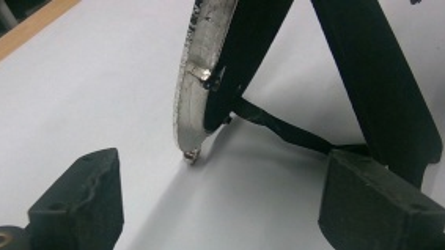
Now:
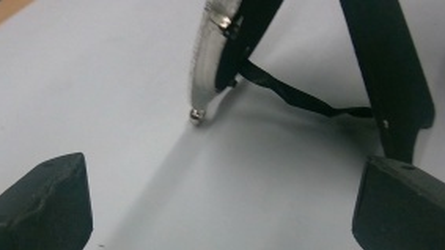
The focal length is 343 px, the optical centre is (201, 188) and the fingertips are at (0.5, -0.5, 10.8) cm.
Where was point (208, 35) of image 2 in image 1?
[189, 87]
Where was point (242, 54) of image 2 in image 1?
[235, 92]
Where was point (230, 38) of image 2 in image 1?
[211, 90]
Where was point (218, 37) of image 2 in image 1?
[199, 89]
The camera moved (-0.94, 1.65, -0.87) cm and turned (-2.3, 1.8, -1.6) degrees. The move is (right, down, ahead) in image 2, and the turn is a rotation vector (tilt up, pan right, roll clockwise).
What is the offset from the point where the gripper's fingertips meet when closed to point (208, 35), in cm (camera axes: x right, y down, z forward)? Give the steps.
In image 1: (189, 87)
Lens distortion: small
Corrected for the turn = (189, 87) rotated by (2.3, -1.8, 1.6) degrees = (181, 71)
Disparity in y = 71 - 35 = 36 px
Pixels from centre = 71 - 188 = -117 px
Depth = (focal length * move down - pixels from centre * move ahead) / disparity = (343 * 1.65 - (-117) * (-0.87)) / 36 = (565.95 - 101.79) / 36 = 464.16 / 36 = 12.9 cm
Right of the camera = (x - centre x) * depth / focal length = (208 - 201) * 12.9 / 343 = 0.3 cm
Down from the camera = (y - centre y) * depth / focal length = (35 - 188) * 12.9 / 343 = -5.8 cm
From the fingertips = (right, down, depth) - fingertips = (0.3, -5.8, 12.9) - (0.5, -0.5, 10.8) = (-0.2, -5.3, 2.1) cm
Would closing now pinch that exact spot? no
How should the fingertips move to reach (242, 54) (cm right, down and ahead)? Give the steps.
In image 1: (235, 92)
Lens distortion: small
Corrected for the turn = (235, 92) rotated by (2.3, -1.8, 1.6) degrees = (227, 78)
Disparity in y = 78 - 54 = 24 px
Pixels from centre = 78 - 188 = -110 px
Depth = (focal length * move down - pixels from centre * move ahead) / disparity = (343 * 1.65 - (-110) * (-0.87)) / 24 = (565.95 - 95.7) / 24 = 470.25 / 24 = 19.6 cm
Right of the camera ≈ 2.4 cm
Down from the camera ≈ -7.8 cm
From the fingertips = (right, down, depth) - fingertips = (2.4, -7.8, 19.6) - (0.5, -0.5, 10.8) = (1.9, -7.3, 8.8) cm
Would closing now pinch that exact spot? no
